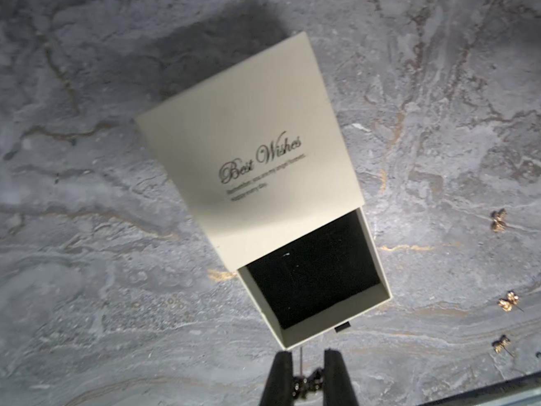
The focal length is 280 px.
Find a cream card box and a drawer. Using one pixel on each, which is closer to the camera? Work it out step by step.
Cream card box: pixel (258, 149), depth ≈ 12.5 cm
Drawer: pixel (314, 277), depth ≈ 17.0 cm
Comparison: 12.5 < 17.0
Closer: cream card box
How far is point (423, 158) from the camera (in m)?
0.178
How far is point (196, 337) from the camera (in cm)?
19.6
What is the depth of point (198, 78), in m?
0.144
